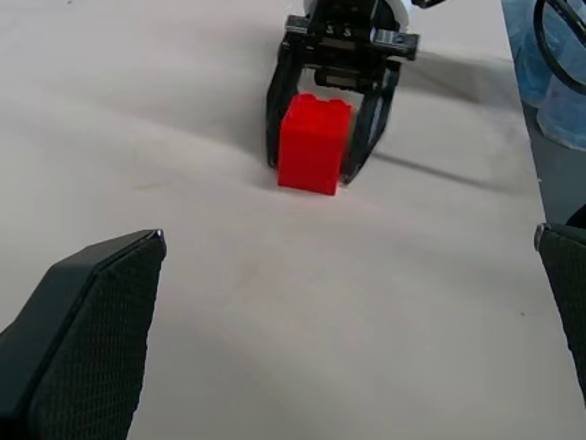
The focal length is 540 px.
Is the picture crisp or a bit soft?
A bit soft
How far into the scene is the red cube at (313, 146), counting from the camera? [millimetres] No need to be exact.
262
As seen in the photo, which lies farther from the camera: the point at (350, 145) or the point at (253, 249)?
point at (350, 145)
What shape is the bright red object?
A block, roughly a cube
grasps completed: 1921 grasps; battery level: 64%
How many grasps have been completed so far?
So far, 1921 grasps have been completed.
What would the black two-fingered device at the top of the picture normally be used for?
Gripping and picking up objects
